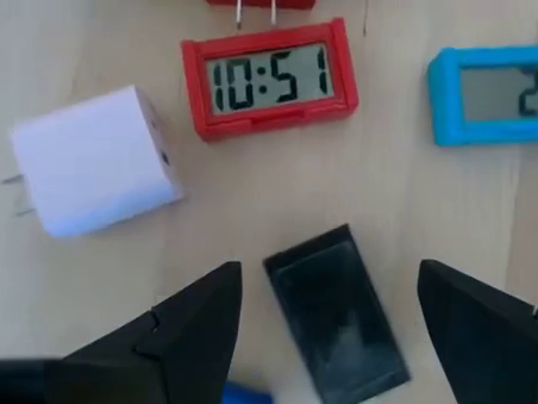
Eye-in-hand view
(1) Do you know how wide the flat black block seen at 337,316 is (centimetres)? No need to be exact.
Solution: 3 cm
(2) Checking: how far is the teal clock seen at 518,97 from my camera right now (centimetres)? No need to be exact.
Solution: 15 cm
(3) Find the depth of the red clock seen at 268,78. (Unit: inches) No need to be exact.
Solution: 6 in
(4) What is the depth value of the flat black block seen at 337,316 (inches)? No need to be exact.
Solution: 6 in
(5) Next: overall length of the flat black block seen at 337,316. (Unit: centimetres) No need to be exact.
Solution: 6 cm
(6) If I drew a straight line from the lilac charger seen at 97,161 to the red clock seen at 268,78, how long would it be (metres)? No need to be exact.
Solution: 0.07 m
